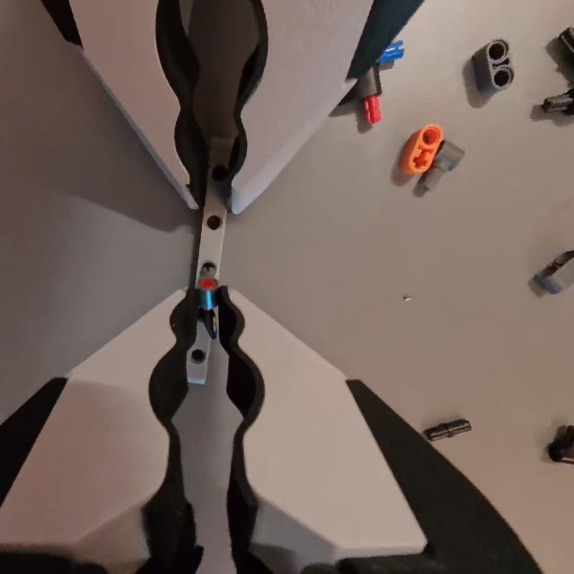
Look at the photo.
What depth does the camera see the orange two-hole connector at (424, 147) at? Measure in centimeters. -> 16.6 centimeters.
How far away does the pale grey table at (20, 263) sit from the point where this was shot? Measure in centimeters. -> 15.3 centimeters.
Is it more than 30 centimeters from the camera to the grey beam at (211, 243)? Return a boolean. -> False
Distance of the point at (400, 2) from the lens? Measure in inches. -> 3.8 inches.
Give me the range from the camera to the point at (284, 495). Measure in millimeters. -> 68 millimeters.
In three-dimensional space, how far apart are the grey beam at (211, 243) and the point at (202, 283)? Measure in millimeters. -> 18 millimeters.
